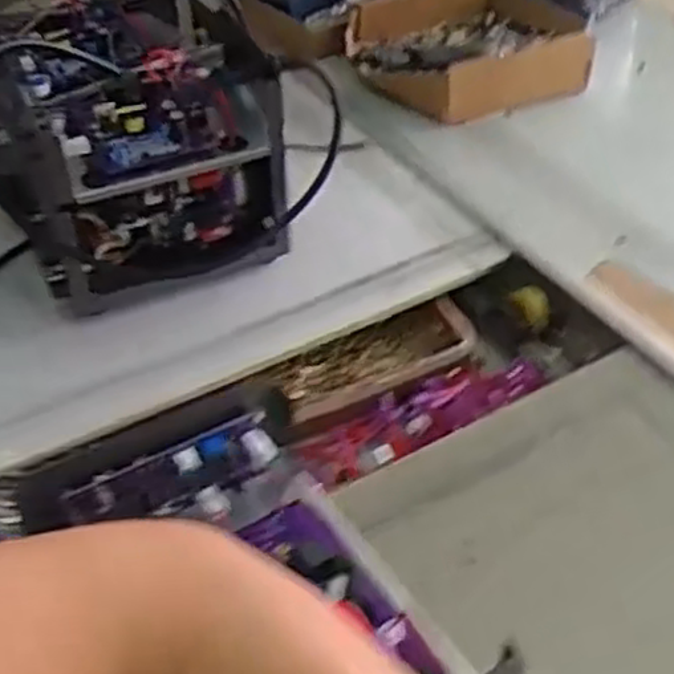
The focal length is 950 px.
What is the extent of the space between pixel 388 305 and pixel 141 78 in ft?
1.00

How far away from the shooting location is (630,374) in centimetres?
78.2

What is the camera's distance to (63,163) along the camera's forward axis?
2.580 ft

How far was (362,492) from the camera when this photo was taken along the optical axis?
712mm

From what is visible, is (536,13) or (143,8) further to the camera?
(536,13)

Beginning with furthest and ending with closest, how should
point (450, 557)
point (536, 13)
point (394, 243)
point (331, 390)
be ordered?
point (536, 13) > point (394, 243) > point (331, 390) > point (450, 557)

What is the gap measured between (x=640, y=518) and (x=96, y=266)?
1.655 feet

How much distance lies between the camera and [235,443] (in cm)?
49.5

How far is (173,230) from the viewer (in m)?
0.86

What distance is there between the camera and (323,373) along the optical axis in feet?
2.81

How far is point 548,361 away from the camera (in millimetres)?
872

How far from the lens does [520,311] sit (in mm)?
897

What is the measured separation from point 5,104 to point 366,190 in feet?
1.23

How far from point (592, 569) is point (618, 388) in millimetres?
185

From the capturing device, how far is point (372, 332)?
0.89m

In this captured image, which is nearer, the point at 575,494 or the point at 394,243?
the point at 575,494

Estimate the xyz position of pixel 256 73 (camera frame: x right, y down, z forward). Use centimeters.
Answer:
(-7.1, -23.2, 84.4)

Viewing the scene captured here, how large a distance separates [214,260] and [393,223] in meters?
0.20

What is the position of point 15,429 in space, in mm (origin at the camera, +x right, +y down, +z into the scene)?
(-259, 74, 764)

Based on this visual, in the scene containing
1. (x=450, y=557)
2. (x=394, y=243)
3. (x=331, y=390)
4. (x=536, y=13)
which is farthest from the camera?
(x=536, y=13)

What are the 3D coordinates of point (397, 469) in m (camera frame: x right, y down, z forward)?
(0.046, 0.101, 0.722)

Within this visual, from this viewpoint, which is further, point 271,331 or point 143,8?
point 143,8

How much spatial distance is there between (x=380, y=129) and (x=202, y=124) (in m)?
0.37
